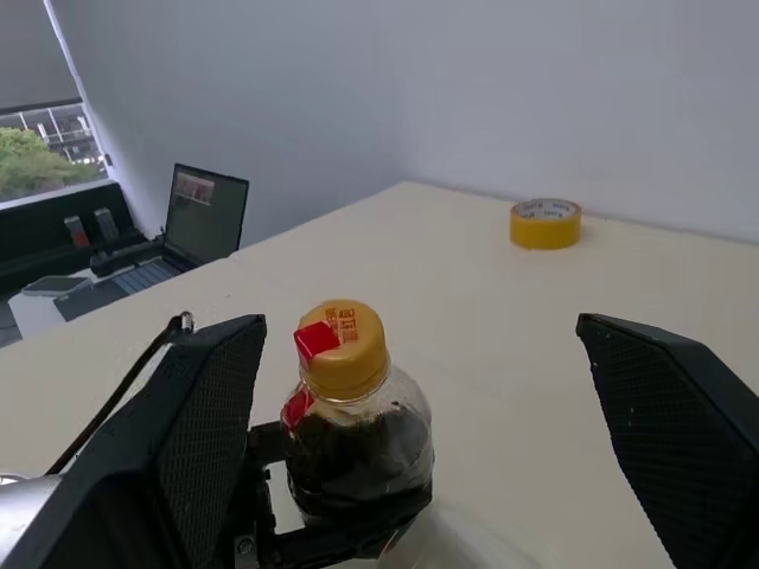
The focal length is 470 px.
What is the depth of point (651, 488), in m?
0.078
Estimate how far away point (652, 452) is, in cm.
7.7
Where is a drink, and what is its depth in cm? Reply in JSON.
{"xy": [357, 455], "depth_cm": 17.5}
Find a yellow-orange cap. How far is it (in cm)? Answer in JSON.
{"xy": [342, 344], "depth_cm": 15.4}
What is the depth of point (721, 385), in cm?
6.7
